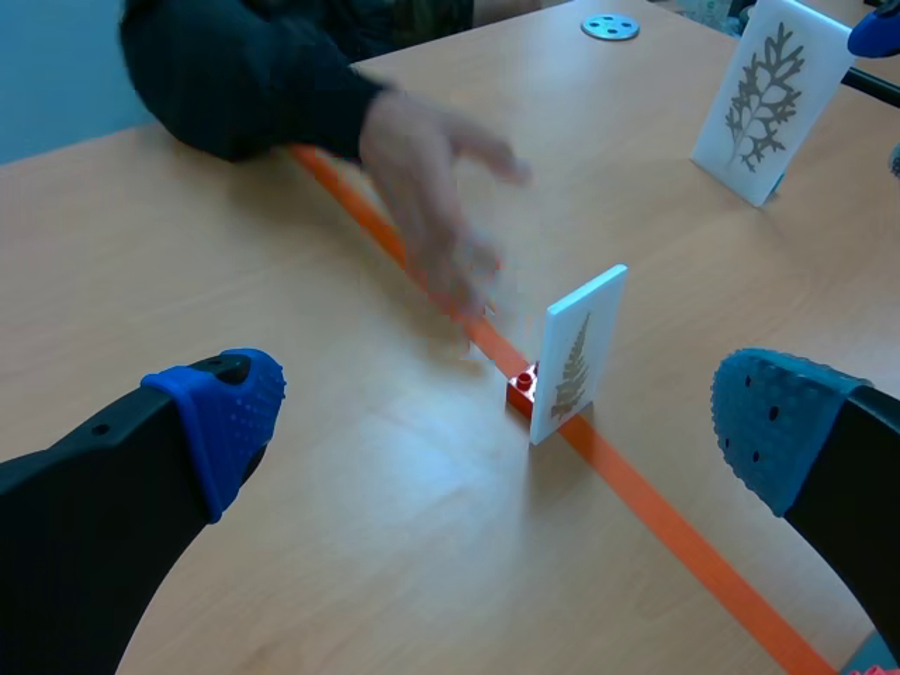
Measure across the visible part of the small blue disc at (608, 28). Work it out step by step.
Actual size ≈ 7.8 cm
Endpoints: (581, 28), (639, 28)
Apparent size = 639 - 581 = 58 px
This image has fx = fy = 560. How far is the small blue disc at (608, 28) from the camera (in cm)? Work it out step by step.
Distance from the camera = focal length * actual size / apparent size = 560 * 7.8 / 58 = 75.3 cm
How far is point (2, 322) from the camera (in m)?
0.39
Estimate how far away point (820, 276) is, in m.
0.45
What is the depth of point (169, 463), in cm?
8.5
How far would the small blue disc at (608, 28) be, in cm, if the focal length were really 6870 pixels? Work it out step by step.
Distance from the camera = focal length * actual size / apparent size = 6870 * 7.8 / 58 = 923.9 cm
